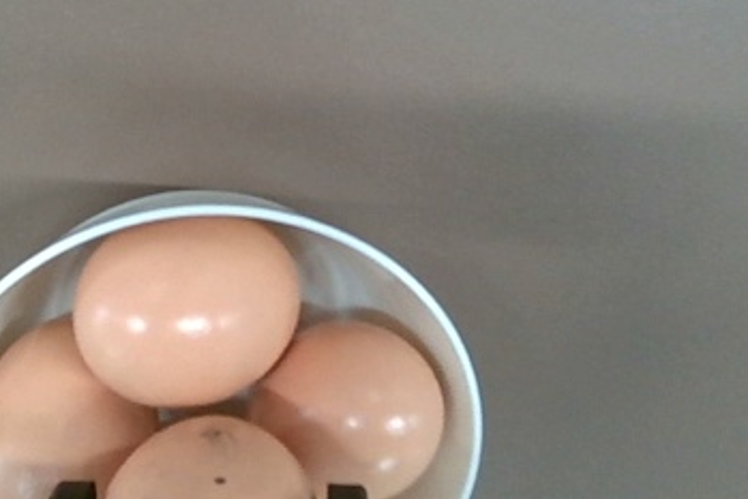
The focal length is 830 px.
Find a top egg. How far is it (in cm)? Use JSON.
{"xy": [189, 300], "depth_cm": 16.1}
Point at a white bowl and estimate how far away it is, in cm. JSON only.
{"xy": [352, 277], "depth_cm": 19.6}
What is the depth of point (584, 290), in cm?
22.1
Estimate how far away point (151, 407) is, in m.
0.18
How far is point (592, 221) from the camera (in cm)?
21.5
